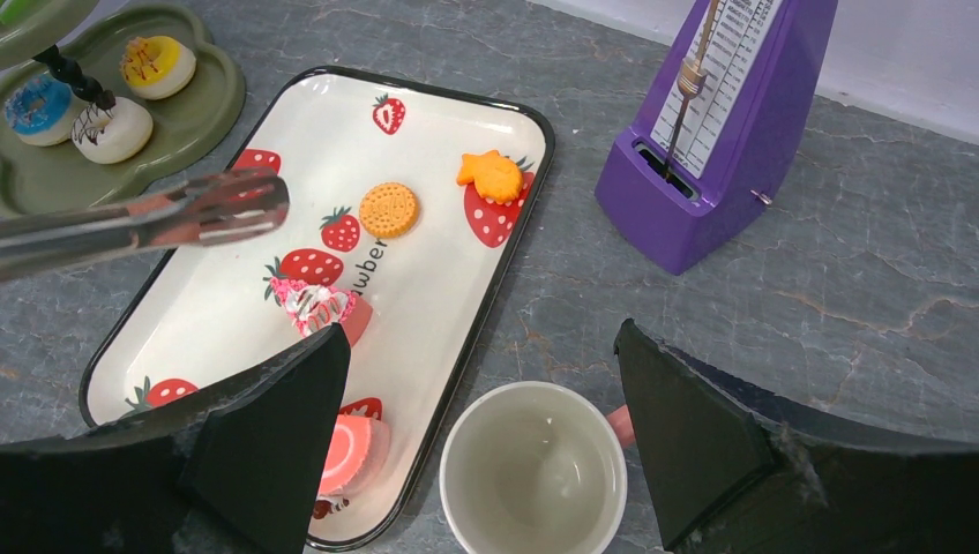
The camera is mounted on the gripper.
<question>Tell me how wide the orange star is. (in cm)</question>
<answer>3.6 cm</answer>
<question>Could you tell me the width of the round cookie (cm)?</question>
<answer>4.8 cm</answer>
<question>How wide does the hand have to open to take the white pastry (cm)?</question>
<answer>6.7 cm</answer>
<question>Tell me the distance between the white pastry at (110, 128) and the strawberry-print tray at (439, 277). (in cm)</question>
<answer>34.0 cm</answer>
